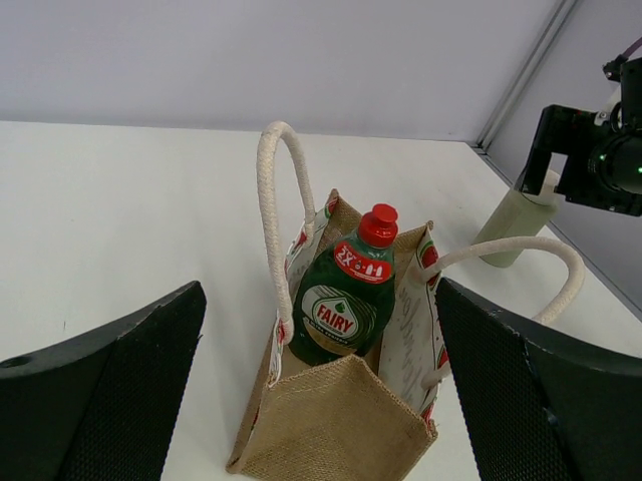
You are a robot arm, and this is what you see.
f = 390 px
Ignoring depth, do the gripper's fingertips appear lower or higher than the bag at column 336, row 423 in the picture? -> Higher.
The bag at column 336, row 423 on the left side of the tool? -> No.
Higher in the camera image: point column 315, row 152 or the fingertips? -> Point column 315, row 152.
